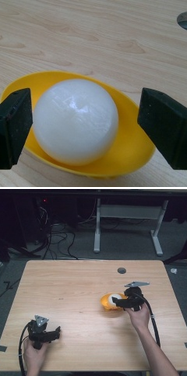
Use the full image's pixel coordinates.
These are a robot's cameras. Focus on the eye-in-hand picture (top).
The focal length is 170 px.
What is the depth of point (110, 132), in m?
0.118
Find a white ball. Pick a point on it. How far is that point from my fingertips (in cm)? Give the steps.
Where the fingertips would meet: pixel (84, 103), depth ~ 11.2 cm
White ball: pixel (76, 120), depth ~ 11.8 cm
Forward = object depth - fingertip depth = 11.8 - 11.2 = 0.6 cm
Right of the fingertips ~ -0.6 cm
Down from the fingertips ~ 1.2 cm
Straight-line distance = sqrt(forward**2 + right**2 + down**2) = sqrt(0.6**2 + (-0.6)**2 + 1.2**2) = 1.5 cm
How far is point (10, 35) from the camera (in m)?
0.281
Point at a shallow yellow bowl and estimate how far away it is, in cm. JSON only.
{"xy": [133, 149], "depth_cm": 12.4}
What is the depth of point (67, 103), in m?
0.125
